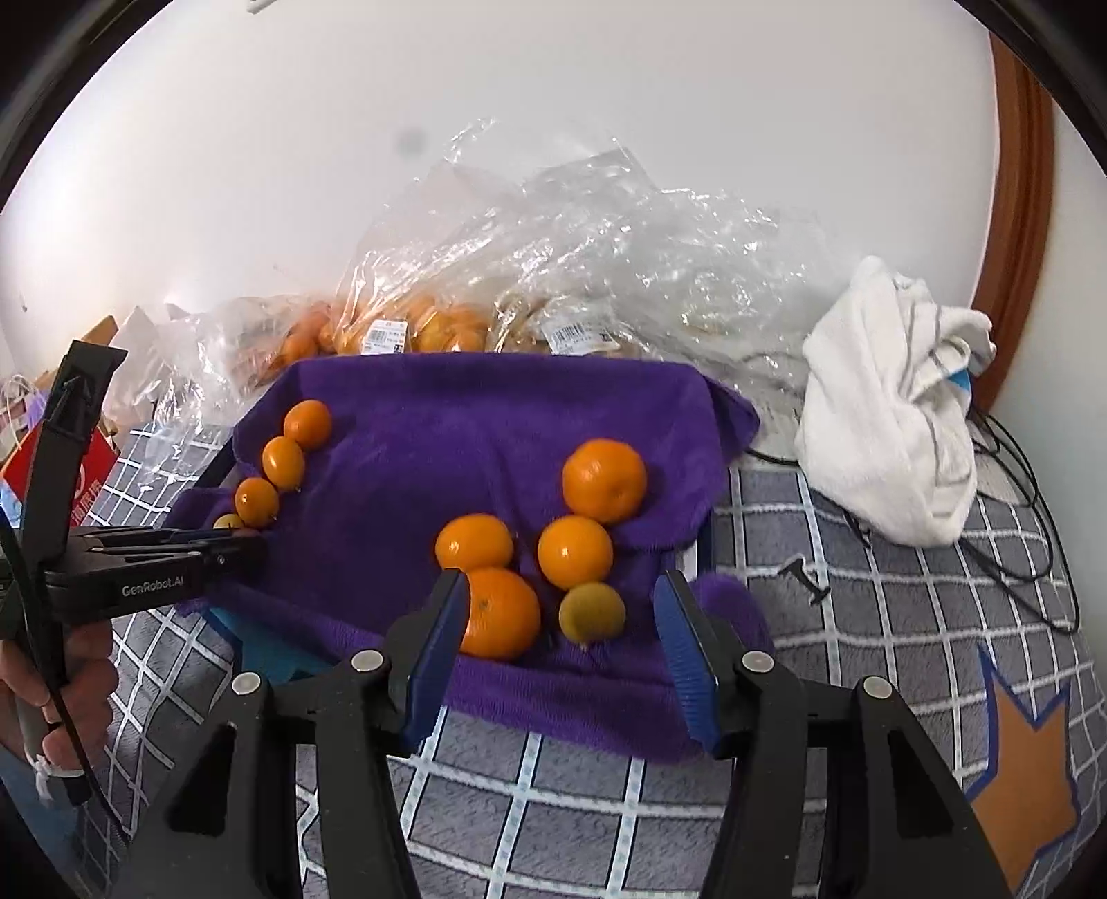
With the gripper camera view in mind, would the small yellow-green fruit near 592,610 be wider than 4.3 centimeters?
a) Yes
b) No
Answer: b
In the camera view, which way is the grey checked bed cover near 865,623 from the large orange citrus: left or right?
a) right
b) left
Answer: a
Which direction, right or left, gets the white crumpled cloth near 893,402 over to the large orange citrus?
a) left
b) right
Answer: a
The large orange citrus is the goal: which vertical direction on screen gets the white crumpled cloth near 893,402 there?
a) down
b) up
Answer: a
